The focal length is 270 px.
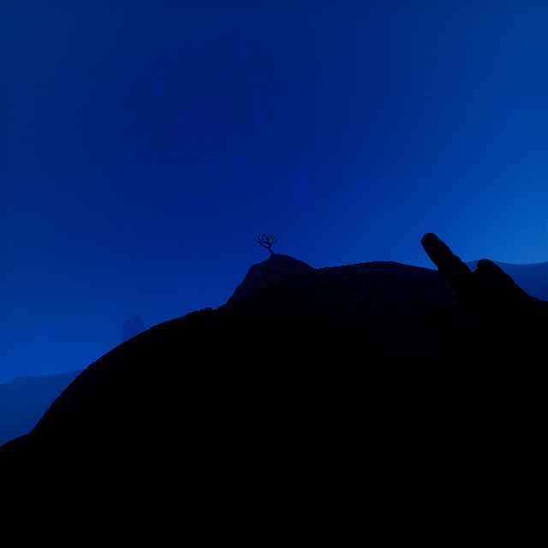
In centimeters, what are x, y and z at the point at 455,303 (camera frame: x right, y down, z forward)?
(1203, 196, 1820)

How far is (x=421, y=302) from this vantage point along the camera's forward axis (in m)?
20.3

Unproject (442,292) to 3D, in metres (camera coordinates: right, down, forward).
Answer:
(12.74, 1.39, 20.75)

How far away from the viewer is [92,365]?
9500mm

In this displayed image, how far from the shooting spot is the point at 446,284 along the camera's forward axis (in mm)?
21469

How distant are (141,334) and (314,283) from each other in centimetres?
1307

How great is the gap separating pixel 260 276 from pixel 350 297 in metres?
14.0

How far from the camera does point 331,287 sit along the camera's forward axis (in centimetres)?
2064

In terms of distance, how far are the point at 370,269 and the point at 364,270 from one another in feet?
1.69

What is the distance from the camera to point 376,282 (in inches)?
911

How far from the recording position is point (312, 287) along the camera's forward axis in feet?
64.1

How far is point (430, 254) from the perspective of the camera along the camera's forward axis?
5230mm

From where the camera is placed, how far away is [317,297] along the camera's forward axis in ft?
59.2

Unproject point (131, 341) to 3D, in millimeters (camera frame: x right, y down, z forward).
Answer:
(-5179, 2442, 9953)

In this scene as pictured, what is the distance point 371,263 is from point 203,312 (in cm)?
1868

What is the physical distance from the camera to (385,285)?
22.6 meters
